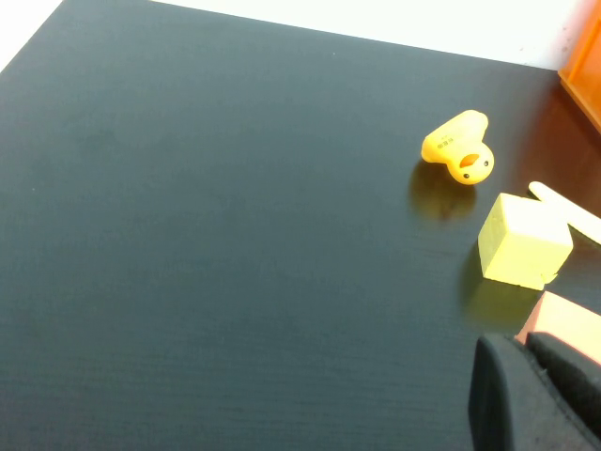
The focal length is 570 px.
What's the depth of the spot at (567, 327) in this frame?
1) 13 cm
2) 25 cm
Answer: 2)
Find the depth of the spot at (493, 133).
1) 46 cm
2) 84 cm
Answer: 1)
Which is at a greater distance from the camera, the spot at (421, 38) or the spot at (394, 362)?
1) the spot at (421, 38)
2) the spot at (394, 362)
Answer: 1)
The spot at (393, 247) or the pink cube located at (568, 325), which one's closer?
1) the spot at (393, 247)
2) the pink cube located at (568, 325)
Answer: 2)
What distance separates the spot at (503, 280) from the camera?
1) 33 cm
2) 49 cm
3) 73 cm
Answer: 1)
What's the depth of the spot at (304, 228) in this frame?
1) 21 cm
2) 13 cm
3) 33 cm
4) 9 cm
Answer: 3)
